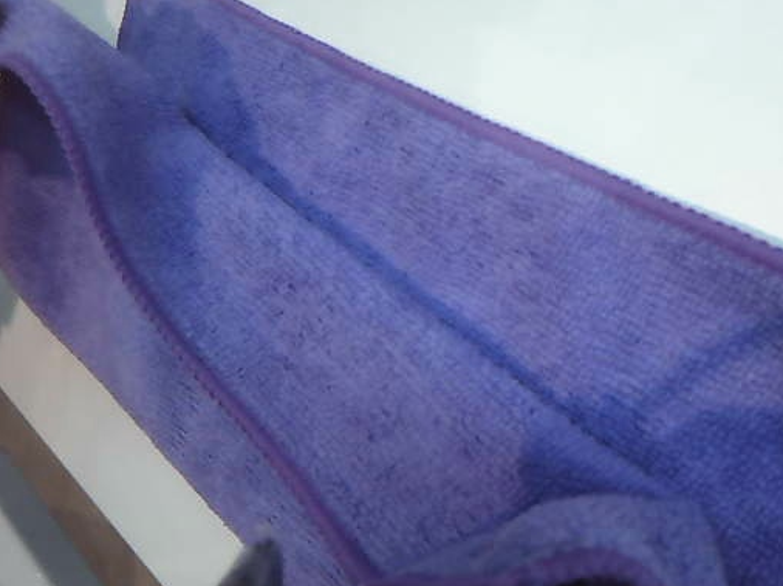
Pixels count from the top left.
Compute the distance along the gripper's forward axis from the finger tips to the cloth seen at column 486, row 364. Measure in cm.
About 6.8 centimetres

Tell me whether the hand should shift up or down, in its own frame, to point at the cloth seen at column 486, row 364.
Down

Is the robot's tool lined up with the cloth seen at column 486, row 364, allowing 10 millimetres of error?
No

